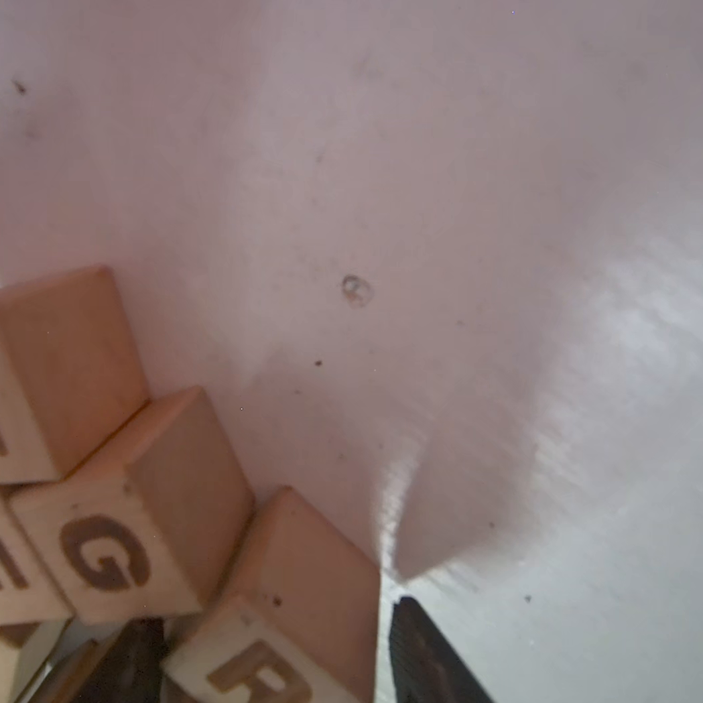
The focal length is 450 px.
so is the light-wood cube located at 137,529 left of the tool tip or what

yes

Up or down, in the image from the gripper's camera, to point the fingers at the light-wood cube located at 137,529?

up

